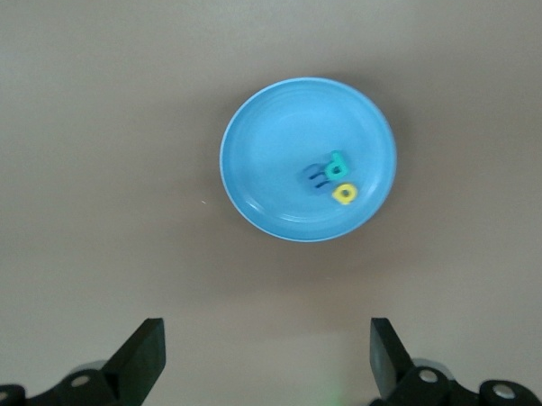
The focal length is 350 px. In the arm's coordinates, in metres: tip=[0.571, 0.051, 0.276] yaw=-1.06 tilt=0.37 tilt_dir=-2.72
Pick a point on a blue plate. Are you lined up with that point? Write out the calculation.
Blue plate: at (309, 149)
Going straight down, the gripper lands at: (288, 146)
Offset right in the image ≈ 0.024 m
Offset up in the image ≈ -0.004 m
Image right, in the arm's axes = (cos(yaw), sin(yaw)) = (cos(-1.06), sin(-1.06)) = (0.489, -0.872)
Image up, in the arm's axes = (-sin(yaw), cos(yaw)) = (0.872, 0.489)
Move = offset right · image right + offset up · image up = 0.024 · (0.489, -0.872) + (-0.004) · (0.872, 0.489) = (0.008, -0.023) m
New position = tip + move = (0.571, 0.051) + (0.008, -0.023) = (0.579, 0.028) m
Distance to move = √(0.008² + (-0.023)²) = 0.024 m
Lined up (within 0.02 m)? 0.024 ≥ 0.02, so no
